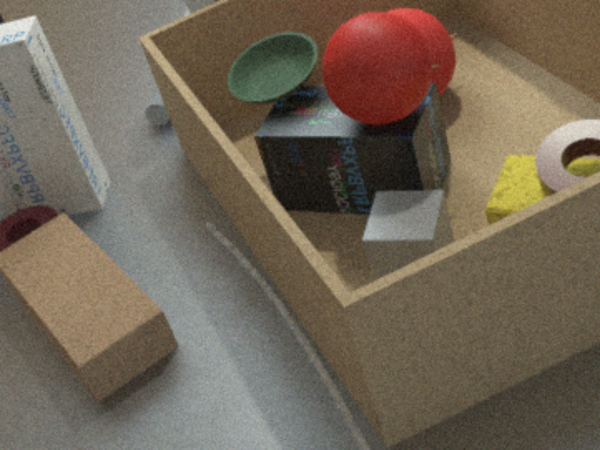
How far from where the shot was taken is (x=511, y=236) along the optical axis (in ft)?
1.811

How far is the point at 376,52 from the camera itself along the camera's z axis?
26.13 inches

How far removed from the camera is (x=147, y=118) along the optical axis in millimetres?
961

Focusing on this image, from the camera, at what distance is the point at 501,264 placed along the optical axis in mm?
560

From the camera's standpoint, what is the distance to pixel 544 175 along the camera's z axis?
26.28 inches

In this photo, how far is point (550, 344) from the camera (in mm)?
614

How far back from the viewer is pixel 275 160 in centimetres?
75.8

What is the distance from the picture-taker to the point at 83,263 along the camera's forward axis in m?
0.746

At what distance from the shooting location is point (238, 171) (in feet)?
2.145
